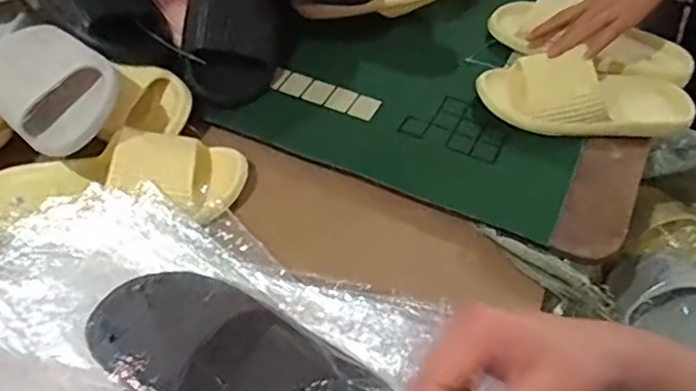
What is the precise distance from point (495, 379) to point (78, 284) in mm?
391

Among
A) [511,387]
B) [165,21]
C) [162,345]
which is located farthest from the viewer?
[165,21]

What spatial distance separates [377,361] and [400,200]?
20.4 cm

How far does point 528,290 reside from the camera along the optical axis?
23.11 inches

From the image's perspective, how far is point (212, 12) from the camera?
2.339 ft

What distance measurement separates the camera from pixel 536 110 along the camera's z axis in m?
0.698

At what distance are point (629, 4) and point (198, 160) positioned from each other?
0.496 metres

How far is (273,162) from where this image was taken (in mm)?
693

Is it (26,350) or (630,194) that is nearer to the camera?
(26,350)

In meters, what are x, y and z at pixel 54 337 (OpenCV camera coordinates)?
(-0.244, 0.118, 0.521)

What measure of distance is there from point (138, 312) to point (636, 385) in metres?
0.356

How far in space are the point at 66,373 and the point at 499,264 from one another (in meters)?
0.394

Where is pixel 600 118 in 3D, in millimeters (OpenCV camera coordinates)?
(284, -87, 687)

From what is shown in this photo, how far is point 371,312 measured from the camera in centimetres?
55.5

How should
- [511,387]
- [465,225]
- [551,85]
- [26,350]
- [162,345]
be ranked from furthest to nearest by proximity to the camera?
[551,85] > [465,225] > [26,350] > [162,345] > [511,387]

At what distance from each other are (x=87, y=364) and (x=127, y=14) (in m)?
0.392

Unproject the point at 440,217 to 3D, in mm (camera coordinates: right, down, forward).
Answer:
(97, 23, 642)

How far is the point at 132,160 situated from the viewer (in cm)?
62.0

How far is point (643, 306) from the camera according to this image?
71.4 cm

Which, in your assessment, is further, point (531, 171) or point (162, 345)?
point (531, 171)

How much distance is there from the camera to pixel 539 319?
0.339 meters

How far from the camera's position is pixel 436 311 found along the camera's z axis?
1.854 feet

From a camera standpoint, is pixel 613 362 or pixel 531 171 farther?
pixel 531 171
